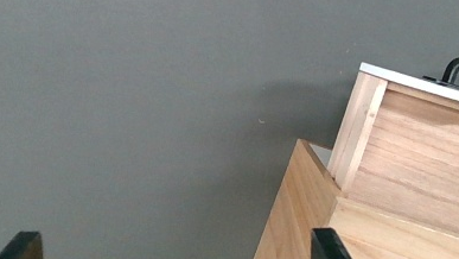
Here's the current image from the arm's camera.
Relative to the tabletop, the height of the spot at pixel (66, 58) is 0.0 cm.
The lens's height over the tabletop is 60.6 cm.
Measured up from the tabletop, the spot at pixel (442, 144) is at 11.7 cm.
